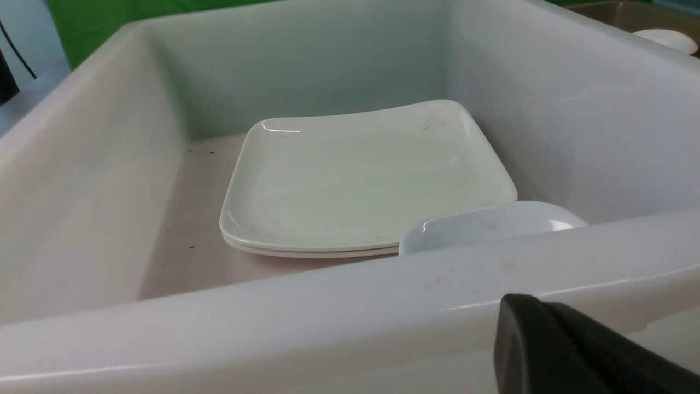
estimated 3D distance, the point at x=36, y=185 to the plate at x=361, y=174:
26 centimeters
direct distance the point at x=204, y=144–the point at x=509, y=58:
35 centimeters
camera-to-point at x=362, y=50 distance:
57 centimeters
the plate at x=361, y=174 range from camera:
47 centimeters
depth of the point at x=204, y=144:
58 centimeters
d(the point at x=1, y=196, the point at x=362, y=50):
40 centimeters
